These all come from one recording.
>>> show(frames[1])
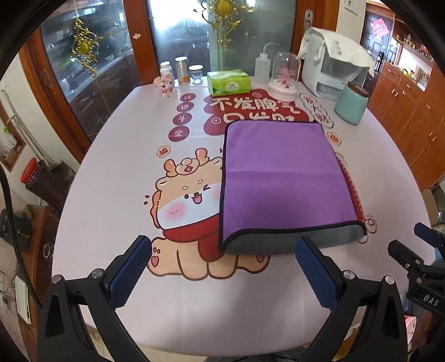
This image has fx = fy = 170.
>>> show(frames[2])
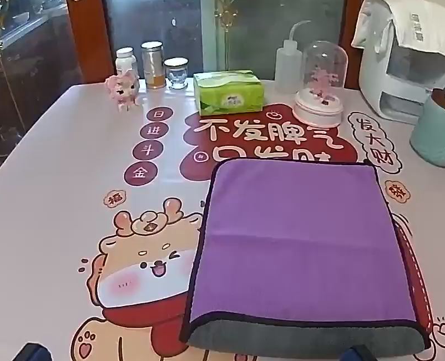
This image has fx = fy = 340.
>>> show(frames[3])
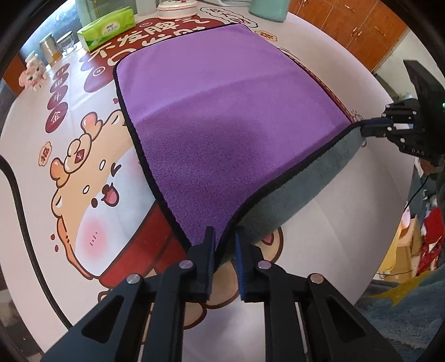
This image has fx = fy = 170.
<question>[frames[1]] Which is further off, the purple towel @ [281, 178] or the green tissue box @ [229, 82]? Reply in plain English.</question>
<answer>The green tissue box is the farther one.</answer>
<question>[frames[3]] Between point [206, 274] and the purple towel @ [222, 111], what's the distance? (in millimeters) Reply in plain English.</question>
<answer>roughly 159 mm</answer>
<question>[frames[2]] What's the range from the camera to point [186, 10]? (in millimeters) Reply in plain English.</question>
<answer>Point [186, 10] sits about 793 mm away.</answer>
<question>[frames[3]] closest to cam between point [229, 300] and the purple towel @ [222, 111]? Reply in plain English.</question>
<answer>Should be point [229, 300].</answer>
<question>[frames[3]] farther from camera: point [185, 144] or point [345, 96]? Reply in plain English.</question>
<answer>That's point [345, 96].</answer>
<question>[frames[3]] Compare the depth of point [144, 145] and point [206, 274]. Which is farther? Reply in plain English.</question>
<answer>That would be point [144, 145].</answer>
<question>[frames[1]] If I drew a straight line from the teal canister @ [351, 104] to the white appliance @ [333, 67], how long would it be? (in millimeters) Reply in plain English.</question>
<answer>I get 187 mm.</answer>
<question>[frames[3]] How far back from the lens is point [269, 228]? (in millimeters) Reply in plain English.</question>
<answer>It's 140 mm away.</answer>
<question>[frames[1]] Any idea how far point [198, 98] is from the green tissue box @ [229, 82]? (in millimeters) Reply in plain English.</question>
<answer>Looks like 119 mm.</answer>
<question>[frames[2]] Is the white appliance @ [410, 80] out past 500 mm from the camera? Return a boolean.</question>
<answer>True</answer>
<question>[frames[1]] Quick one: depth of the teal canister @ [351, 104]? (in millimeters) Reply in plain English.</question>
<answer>The depth is 400 mm.</answer>
